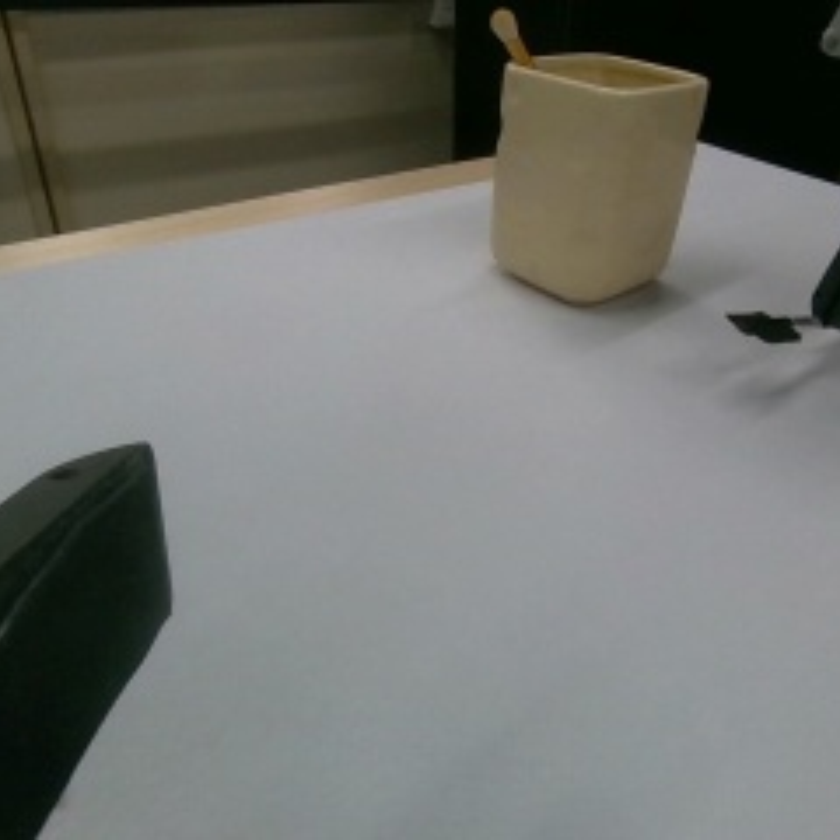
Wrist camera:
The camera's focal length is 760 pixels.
<question>What would the beige cup measure tip to tip?</question>
<answer>0.139 metres, roughly.</answer>
<question>Can I get the width of the beige cup?</question>
<answer>Close to 0.099 metres.</answer>
<question>How much distance separates the camera from the beige cup?</question>
<answer>That's 0.346 metres.</answer>
